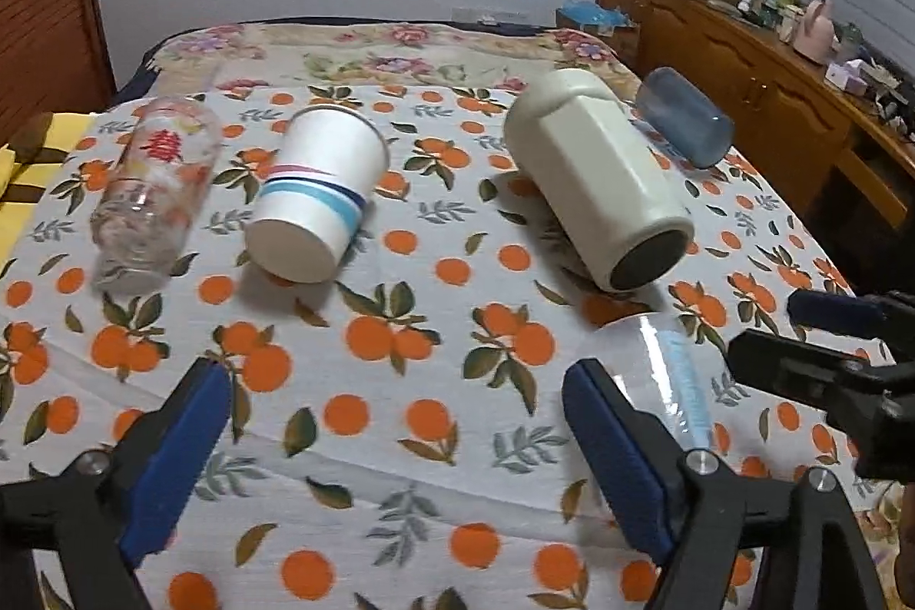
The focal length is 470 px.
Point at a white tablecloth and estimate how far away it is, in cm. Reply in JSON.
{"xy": [404, 464], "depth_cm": 18.5}
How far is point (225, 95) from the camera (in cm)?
40.7
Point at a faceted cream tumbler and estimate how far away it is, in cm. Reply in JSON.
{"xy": [596, 180], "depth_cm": 24.5}
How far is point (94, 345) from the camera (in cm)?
20.7
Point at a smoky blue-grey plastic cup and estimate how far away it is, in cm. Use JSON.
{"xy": [684, 114], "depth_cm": 37.6}
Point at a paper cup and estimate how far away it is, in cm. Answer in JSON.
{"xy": [319, 203], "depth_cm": 22.9}
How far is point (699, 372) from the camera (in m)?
0.225
